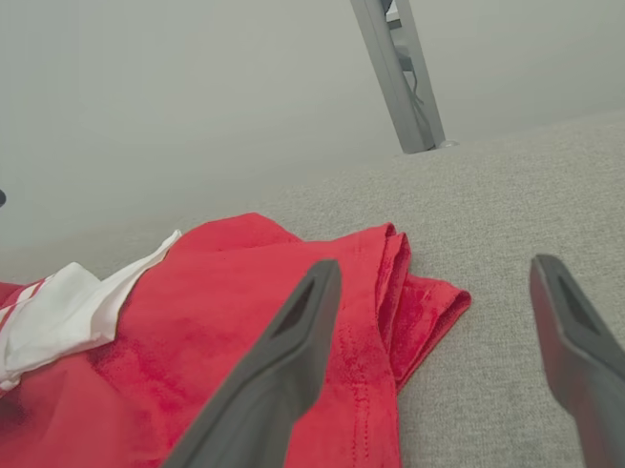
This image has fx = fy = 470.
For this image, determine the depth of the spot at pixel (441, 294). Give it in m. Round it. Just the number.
0.21

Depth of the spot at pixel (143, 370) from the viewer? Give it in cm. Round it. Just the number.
26

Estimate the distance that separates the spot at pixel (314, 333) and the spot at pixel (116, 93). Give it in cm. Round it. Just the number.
75

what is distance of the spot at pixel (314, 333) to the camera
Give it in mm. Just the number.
90

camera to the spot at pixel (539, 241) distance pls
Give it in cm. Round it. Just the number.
23

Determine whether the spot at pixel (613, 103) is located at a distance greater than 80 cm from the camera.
No

